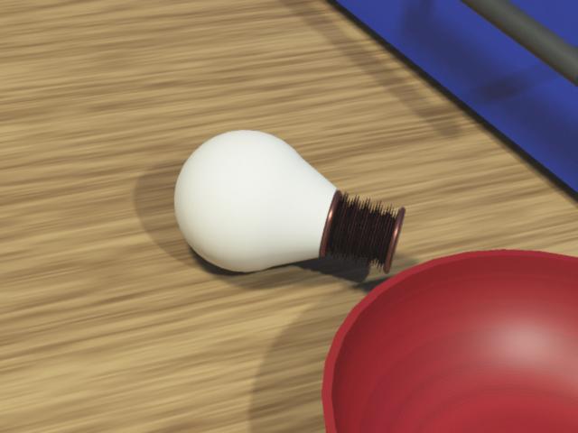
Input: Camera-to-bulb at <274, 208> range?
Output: 479 mm
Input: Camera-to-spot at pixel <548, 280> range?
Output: 480 mm
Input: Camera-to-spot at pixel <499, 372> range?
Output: 477 mm
